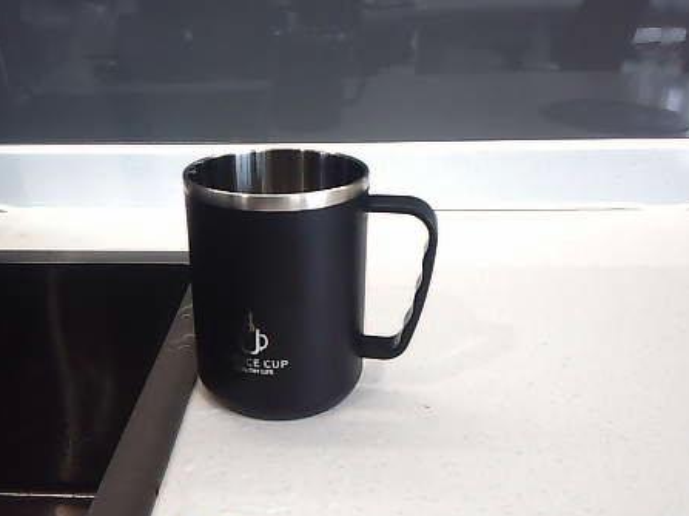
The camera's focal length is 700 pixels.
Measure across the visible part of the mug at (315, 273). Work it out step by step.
Actual span ≈ 12.2 cm
Opposite edges: (306, 150), (325, 408)
Apparent span = √((325 − 306)² + (408 − 150)²) = 259 px
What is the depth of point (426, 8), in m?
0.567
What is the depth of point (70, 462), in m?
0.557
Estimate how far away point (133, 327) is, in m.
0.507
